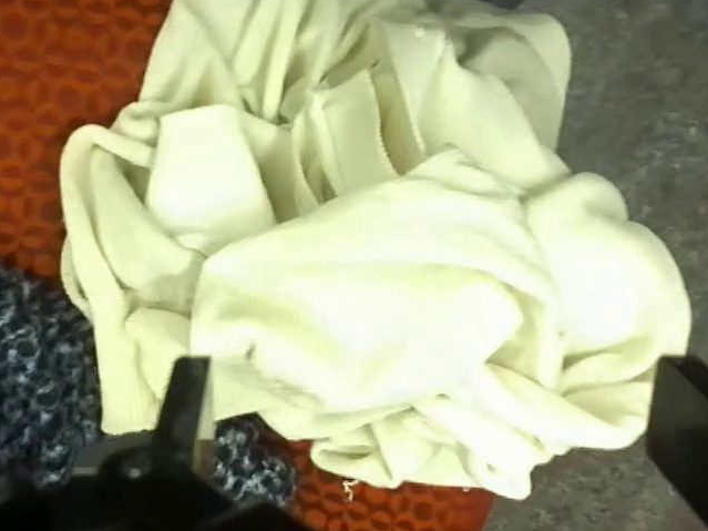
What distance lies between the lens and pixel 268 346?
34.4 centimetres

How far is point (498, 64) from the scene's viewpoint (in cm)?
46.9

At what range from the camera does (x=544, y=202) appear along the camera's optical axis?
40.1cm

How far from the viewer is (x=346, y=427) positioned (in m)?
0.38

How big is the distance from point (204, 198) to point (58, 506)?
28.0 cm

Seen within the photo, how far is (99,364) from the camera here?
386 millimetres

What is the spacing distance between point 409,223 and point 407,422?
9.8 cm

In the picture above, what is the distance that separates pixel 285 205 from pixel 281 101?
0.06 meters

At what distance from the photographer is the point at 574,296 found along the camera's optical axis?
1.299ft

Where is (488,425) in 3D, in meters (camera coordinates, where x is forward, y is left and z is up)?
(0.377, -0.060, -0.073)

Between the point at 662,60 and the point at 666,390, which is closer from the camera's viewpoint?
the point at 666,390

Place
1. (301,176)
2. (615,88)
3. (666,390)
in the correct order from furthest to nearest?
(615,88) > (301,176) > (666,390)

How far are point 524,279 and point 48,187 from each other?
24.3 centimetres

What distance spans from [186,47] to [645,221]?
30.44 inches

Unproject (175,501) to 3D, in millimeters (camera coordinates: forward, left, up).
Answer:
(105, 24, -31)

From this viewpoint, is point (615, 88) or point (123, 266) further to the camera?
point (615, 88)

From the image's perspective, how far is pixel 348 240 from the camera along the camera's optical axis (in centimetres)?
34.3

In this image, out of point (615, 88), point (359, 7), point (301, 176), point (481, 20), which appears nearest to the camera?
point (301, 176)

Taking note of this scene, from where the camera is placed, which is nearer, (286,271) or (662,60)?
(286,271)

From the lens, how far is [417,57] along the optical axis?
15.63 inches

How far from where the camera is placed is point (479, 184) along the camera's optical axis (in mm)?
361

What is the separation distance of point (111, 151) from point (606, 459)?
923 mm

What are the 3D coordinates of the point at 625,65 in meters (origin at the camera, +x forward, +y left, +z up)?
(0.974, -0.308, 0.228)
